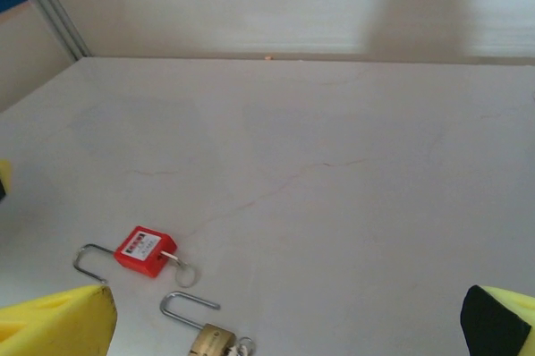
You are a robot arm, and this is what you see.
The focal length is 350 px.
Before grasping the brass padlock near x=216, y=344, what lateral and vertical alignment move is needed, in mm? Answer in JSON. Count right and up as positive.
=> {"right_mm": -54, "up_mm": -158}
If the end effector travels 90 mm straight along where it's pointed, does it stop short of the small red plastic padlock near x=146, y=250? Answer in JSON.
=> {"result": true}
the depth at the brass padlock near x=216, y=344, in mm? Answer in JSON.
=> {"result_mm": 264}
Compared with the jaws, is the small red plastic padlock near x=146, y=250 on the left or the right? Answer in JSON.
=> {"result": "left"}
